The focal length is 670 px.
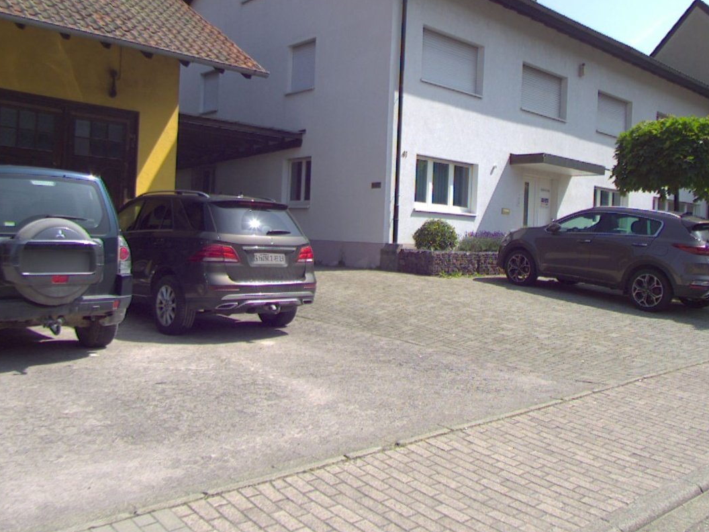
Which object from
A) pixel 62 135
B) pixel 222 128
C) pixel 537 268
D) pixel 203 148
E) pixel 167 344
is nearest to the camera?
pixel 167 344

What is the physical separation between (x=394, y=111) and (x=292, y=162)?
12.8ft

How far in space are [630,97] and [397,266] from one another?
12.2m

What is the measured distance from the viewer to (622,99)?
71.2 feet

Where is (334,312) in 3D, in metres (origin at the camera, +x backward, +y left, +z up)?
(-10.36, 0.31, -0.69)

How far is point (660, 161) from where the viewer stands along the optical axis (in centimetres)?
1331

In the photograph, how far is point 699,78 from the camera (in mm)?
22928

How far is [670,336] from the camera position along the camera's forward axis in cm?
899

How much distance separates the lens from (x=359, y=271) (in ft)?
45.3

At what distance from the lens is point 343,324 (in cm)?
957

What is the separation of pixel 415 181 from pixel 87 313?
382 inches

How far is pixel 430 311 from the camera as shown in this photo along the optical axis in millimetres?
10036

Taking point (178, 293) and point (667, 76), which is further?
point (667, 76)

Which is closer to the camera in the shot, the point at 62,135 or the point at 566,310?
the point at 566,310

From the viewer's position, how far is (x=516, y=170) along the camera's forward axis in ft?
57.9

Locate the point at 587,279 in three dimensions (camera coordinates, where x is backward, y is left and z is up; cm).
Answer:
(-1220, -421, -22)

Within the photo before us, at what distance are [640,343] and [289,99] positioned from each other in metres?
11.3

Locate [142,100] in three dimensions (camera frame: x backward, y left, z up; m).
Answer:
(-13.07, 4.23, 3.18)

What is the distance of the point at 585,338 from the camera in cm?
866

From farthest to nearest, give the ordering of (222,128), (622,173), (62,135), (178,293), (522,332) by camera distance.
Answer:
(222,128), (622,173), (62,135), (522,332), (178,293)

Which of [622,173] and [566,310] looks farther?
[622,173]

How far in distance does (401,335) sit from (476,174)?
28.9ft

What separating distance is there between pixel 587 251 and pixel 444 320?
13.3 ft
